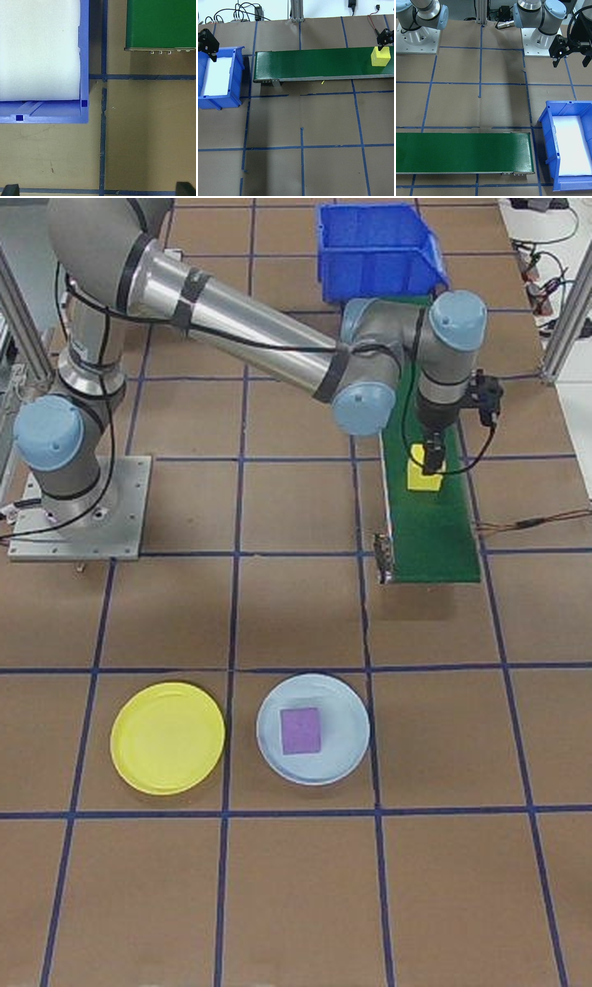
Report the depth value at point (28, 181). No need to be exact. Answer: 52 centimetres.
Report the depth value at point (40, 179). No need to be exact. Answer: 52 centimetres.
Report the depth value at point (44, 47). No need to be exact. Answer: 46 centimetres.
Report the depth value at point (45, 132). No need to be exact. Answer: 51 centimetres.
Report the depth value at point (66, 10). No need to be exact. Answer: 45 centimetres.
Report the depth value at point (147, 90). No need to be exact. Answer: 51 centimetres.
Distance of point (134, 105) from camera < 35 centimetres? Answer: Nope.
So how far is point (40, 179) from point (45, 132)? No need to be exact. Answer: 10 centimetres.
